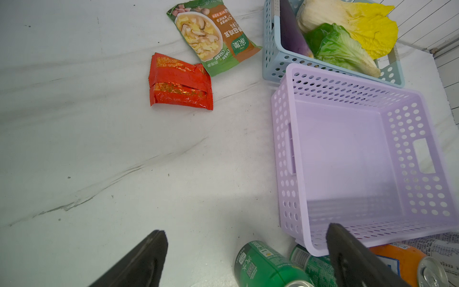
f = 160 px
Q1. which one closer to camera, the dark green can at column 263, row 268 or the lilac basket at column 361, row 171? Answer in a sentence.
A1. Comparing the dark green can at column 263, row 268 and the lilac basket at column 361, row 171, the smaller distance from the camera belongs to the dark green can.

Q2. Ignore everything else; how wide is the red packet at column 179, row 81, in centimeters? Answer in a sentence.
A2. Edge to edge, the red packet at column 179, row 81 spans 6.9 centimeters.

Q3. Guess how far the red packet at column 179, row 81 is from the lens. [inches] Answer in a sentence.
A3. Looking through the camera, the red packet at column 179, row 81 is about 10.0 inches away.

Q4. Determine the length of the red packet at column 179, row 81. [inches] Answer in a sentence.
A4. The estimated length of the red packet at column 179, row 81 is 3.8 inches.

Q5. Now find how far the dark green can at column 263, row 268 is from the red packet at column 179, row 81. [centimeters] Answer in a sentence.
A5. The distance of the red packet at column 179, row 81 from the dark green can at column 263, row 268 is about 26.2 centimeters.

